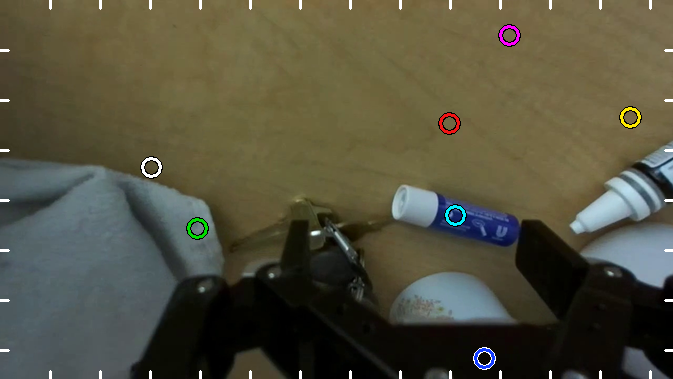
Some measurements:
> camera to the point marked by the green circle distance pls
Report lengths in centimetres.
around 19.0 cm
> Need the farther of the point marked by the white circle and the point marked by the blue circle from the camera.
the point marked by the white circle
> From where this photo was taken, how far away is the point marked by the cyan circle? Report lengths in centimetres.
around 20.0 cm
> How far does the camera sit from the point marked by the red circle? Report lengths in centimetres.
around 19.4 cm
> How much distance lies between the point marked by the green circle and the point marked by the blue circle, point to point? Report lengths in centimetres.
around 14.8 cm
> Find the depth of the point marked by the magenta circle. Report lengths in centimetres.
around 17.5 cm
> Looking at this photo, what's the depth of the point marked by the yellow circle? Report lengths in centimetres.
around 20.1 cm
